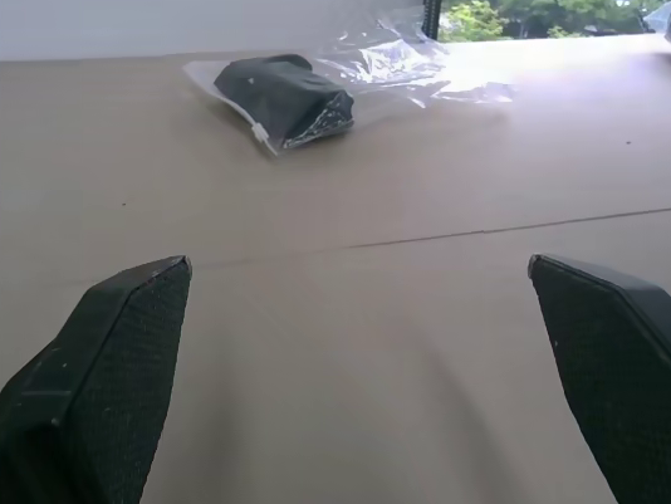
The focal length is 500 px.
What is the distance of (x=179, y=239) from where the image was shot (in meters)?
0.240

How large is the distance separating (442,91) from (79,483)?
381 millimetres

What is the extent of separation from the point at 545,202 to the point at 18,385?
0.898 ft

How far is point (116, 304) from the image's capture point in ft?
0.234

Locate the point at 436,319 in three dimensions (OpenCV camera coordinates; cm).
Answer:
(4.0, 2.7, 19.9)

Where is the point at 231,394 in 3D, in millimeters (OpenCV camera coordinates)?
(-34, 47, 162)

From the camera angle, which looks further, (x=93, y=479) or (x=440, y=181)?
(x=440, y=181)

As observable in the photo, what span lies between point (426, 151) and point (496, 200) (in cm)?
7.0

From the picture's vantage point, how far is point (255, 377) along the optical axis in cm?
17.0

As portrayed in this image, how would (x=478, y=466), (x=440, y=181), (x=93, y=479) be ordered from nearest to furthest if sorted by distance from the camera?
(x=93, y=479), (x=478, y=466), (x=440, y=181)

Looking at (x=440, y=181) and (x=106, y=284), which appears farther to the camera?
(x=440, y=181)

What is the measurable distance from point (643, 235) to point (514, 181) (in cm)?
7.5

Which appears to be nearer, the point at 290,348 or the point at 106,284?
the point at 106,284

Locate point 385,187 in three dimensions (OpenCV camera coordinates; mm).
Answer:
(28, -37, 289)

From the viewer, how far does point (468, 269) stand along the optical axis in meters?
0.229

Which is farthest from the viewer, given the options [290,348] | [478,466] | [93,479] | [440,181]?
[440,181]

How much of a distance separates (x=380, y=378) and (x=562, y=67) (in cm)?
44.2

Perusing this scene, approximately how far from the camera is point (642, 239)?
0.253 meters

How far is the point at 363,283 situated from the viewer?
217 millimetres

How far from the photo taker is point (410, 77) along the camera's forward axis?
395 millimetres

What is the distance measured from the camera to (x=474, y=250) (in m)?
0.241

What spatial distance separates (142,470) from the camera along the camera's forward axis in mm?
74
